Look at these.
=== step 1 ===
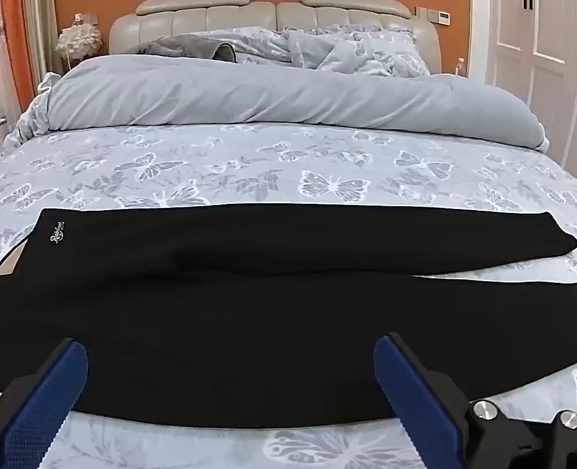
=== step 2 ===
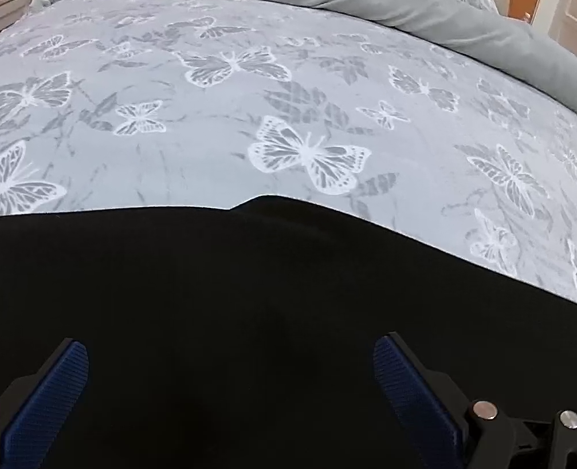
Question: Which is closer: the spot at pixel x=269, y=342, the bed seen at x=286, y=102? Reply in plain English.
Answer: Comparing the spot at pixel x=269, y=342 with the bed seen at x=286, y=102, the nearer to the camera is the spot at pixel x=269, y=342.

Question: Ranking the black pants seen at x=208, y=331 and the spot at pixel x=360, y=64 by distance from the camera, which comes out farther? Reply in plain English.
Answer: Measured from the camera, the farther of the black pants seen at x=208, y=331 and the spot at pixel x=360, y=64 is the spot at pixel x=360, y=64.

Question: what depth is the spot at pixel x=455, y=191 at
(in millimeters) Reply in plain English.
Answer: The z-distance from the camera to the spot at pixel x=455, y=191 is 329mm.

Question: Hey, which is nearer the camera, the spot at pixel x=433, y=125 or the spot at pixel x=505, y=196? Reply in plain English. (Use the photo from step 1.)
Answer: From the camera's viewpoint, the closer of the spot at pixel x=433, y=125 and the spot at pixel x=505, y=196 is the spot at pixel x=505, y=196.

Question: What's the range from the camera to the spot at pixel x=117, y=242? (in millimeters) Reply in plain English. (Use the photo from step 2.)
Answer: Along the camera's viewing axis, the spot at pixel x=117, y=242 is 171mm out.

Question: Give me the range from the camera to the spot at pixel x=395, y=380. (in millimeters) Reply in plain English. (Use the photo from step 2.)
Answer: Measured from the camera, the spot at pixel x=395, y=380 is 91mm away.

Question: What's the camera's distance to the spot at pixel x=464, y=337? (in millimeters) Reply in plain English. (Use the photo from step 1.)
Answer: From where the picture was taken, the spot at pixel x=464, y=337 is about 335mm away.

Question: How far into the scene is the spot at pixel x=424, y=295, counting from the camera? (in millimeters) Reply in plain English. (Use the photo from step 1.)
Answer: Seen from the camera, the spot at pixel x=424, y=295 lies at a depth of 385mm.

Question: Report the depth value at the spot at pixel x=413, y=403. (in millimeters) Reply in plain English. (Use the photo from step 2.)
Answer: The distance between the lens and the spot at pixel x=413, y=403 is 79mm.

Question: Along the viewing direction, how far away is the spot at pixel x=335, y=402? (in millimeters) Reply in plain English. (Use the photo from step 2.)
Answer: The range from the camera to the spot at pixel x=335, y=402 is 142mm.

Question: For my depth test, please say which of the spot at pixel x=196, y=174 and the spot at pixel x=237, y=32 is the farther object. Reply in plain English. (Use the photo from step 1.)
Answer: Of the spot at pixel x=196, y=174 and the spot at pixel x=237, y=32, the more distant from the viewpoint is the spot at pixel x=237, y=32.

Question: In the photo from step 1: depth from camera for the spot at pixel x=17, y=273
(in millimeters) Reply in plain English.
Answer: The spot at pixel x=17, y=273 has a depth from the camera of 367mm.

